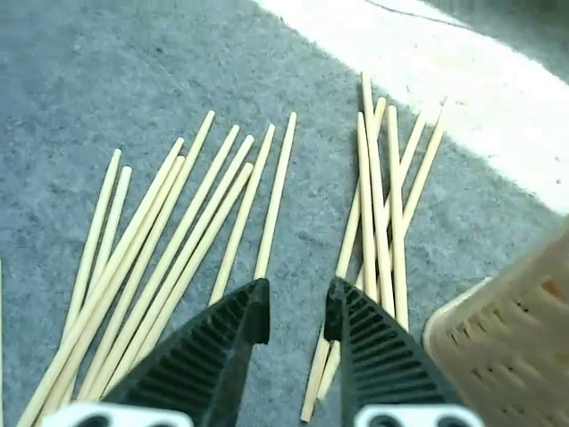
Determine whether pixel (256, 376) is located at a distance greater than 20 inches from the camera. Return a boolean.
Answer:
false
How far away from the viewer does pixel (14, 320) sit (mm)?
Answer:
Around 212 millimetres.
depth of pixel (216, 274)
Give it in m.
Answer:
The camera is 0.219 metres from pixel (216, 274).
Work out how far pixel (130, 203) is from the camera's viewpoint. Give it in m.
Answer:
0.241 metres from the camera.
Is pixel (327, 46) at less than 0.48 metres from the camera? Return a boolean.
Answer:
true
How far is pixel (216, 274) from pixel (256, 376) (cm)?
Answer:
It's about 5.6 centimetres.
